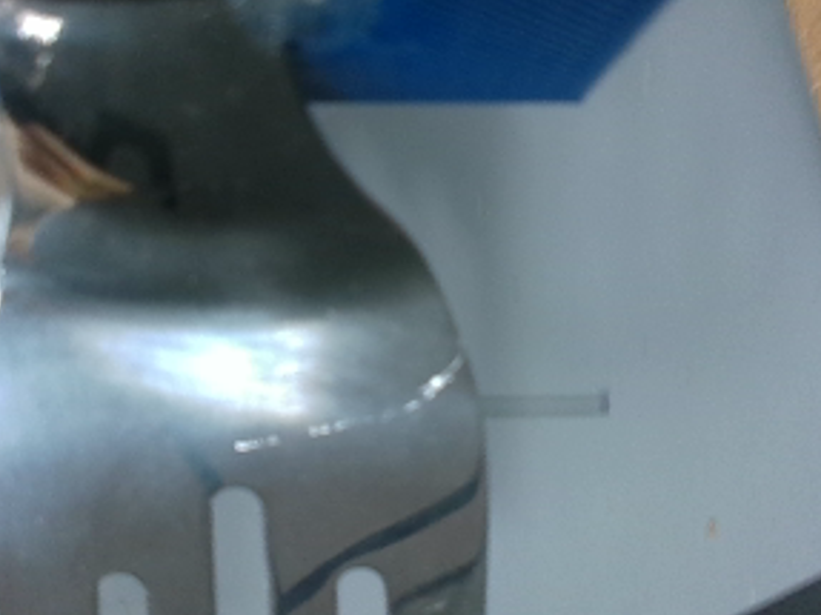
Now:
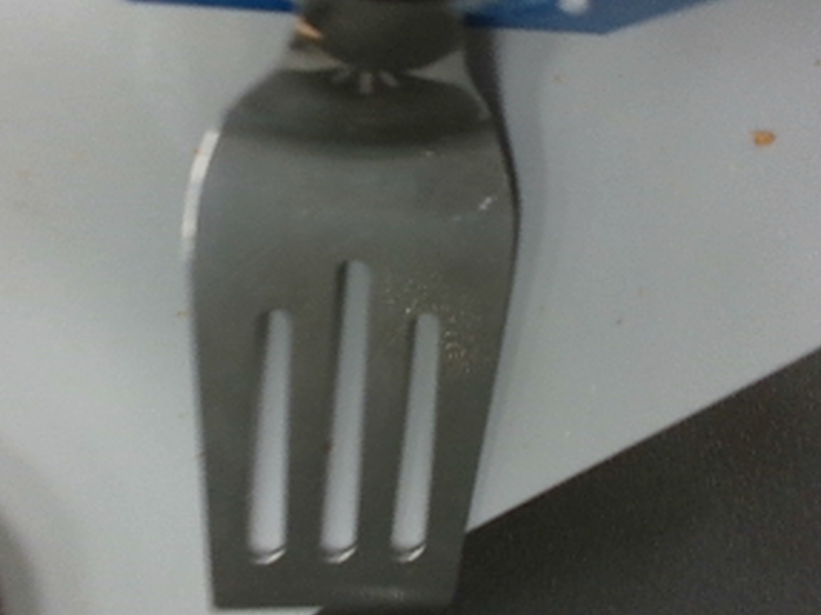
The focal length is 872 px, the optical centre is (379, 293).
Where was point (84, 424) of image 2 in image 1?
out of view
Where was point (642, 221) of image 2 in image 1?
[649, 569]
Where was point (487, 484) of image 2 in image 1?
out of view
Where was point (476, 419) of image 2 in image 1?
out of view
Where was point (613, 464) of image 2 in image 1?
out of view
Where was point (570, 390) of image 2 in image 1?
out of view
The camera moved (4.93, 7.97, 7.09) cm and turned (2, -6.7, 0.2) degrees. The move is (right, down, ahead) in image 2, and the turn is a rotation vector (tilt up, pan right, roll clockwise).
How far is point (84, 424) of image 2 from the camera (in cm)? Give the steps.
In image 1: out of view, so can't triangulate
Depth by eye ≈ 13.0 cm
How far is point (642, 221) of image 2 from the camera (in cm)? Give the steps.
In image 1: (649, 569)
Lens distortion: small
With the camera's turn undone = (649, 569) rotated by (-2, 6.7, -0.2) degrees = (771, 615)
Disparity in y = 615 - 221 = 394 px
Pixels from centre = 615 - 293 = 322 px
Depth = (focal length × move down - pixels from centre × move ahead) / disparity = (872 × 7.97 - 322 × 7.09) / 394 = (6949.84 - 2282.98) / 394 = 4666.86 / 394 = 11.8 cm
